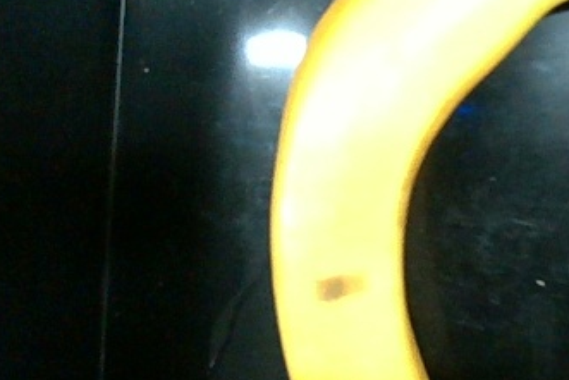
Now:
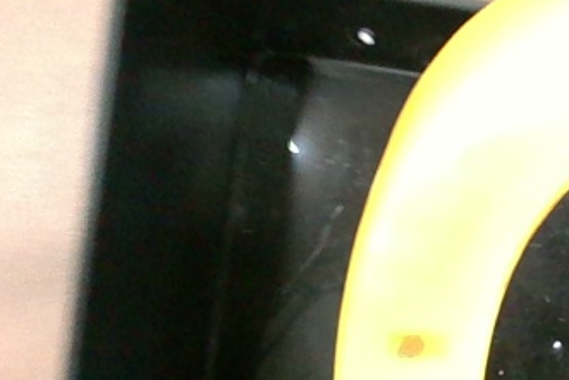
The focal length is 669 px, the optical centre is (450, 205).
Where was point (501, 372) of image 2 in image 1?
[541, 282]
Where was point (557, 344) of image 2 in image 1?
out of view
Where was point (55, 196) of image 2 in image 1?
out of view
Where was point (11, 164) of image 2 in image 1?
out of view
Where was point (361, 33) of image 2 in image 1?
out of view
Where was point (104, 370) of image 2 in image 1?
out of view
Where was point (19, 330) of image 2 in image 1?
out of view
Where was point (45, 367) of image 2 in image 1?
out of view
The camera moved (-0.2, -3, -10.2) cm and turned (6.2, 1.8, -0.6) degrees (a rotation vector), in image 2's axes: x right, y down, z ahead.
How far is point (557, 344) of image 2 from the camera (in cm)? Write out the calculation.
Same point in image 1: out of view, so can't triangulate
Depth ≈ 28.8 cm
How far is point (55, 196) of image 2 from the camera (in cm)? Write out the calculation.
Same point in image 1: out of view, so can't triangulate
Depth ≈ 29.8 cm
